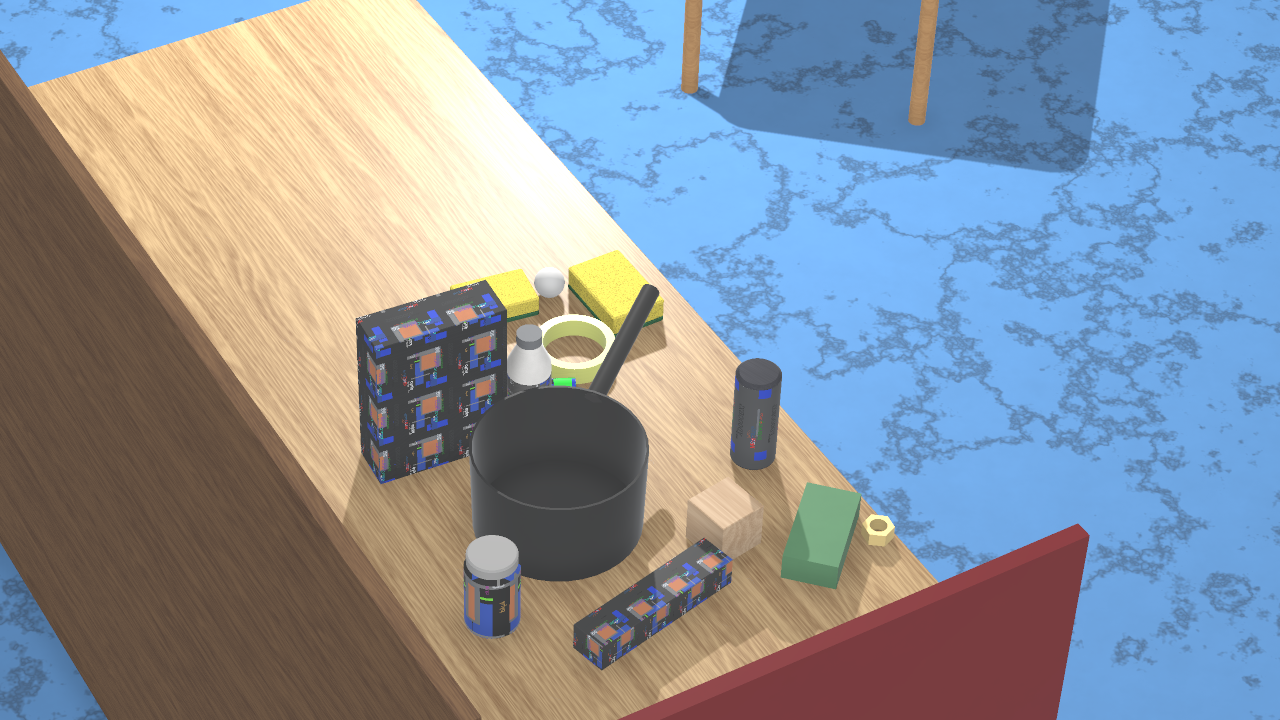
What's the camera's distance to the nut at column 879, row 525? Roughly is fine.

354 cm

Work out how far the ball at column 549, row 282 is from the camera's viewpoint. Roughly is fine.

380 cm

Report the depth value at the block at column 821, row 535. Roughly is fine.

348 cm

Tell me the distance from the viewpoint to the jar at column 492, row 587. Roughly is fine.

334 cm

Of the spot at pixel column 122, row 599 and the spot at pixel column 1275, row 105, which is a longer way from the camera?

the spot at pixel column 1275, row 105

